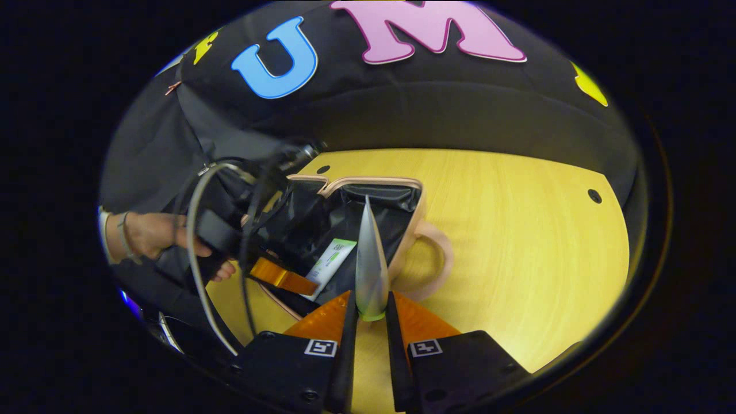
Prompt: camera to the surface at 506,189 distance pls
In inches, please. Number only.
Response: 13

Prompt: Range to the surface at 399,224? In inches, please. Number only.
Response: 13

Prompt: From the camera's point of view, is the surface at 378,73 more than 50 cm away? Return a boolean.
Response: False

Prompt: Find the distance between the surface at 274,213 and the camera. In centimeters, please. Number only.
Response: 44

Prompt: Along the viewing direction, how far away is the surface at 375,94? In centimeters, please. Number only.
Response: 36

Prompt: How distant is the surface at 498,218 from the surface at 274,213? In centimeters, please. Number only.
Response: 52

